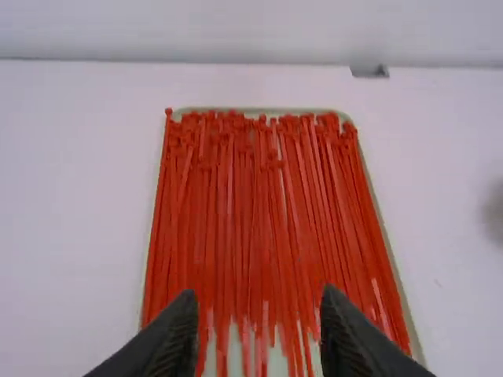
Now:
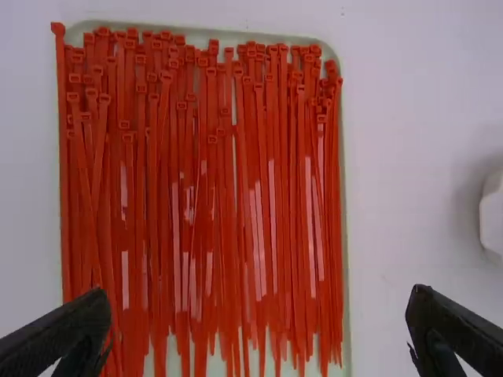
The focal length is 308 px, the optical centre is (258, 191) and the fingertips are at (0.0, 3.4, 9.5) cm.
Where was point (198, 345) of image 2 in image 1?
[258, 337]
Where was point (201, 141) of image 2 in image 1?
[256, 170]
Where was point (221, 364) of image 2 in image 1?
[282, 359]
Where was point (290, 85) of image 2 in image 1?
[319, 135]
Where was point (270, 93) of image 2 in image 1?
[305, 140]
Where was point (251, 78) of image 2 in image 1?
[290, 134]
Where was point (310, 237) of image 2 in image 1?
[353, 239]
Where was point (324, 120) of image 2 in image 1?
[348, 152]
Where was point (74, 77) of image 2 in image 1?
[174, 134]
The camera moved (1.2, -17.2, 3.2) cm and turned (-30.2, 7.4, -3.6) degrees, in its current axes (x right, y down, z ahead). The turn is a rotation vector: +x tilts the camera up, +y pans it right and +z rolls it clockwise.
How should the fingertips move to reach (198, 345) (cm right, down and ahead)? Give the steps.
Same point in image 1: (258, 337)
Lens distortion: small
Corrected for the turn = (258, 337) rotated by (30.2, -7.4, 3.6) degrees = (215, 164)
Disparity in y = 164 - 345 = -181 px
Pixels from centre = 164 - 191 = -27 px
Depth = (focal length * move down - pixels from centre * move ahead) / disparity = (308 * (-17.2) - (-27) * 3.2) / (-181) = (-5297.6 - (-86.4)) / (-181) = -5211.2 / (-181) = 28.8 cm
Right of the camera ~ -5.7 cm
Down from the camera ~ 14.6 cm
Offset = (right, down, depth) - fingertips = (-5.7, 14.6, 28.8) - (0.0, 3.4, 9.5) = (-5.7, 11.2, 19.3) cm
Between the fingers? no
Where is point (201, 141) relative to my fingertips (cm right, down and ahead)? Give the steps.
Same point in image 1: (256, 170)
Lens distortion: small
Corrected for the turn = (256, 170) rotated by (30.2, -7.4, 3.6) degrees = (218, -21)
Disparity in y = -21 - 141 = -162 px
Pixels from centre = -21 - 191 = -212 px
Depth = (focal length * move down - pixels from centre * move ahead) / disparity = (308 * (-17.2) - (-212) * 3.2) / (-162) = (-5297.6 - (-678.4)) / (-162) = -4619.2 / (-162) = 28.5 cm
Right of the camera = (x - centre x) * depth / focal length = (201 - 258) * 28.5 / 308 = -5.3 cm
Down from the camera = (y - centre y) * depth / focal length = (141 - 191) * 28.5 / 308 = -4.6 cm
Offset = (right, down, depth) - fingertips = (-5.3, -4.6, 28.5) - (0.0, 3.4, 9.5) = (-5.3, -8.0, 19.0) cm
Between the fingers? no
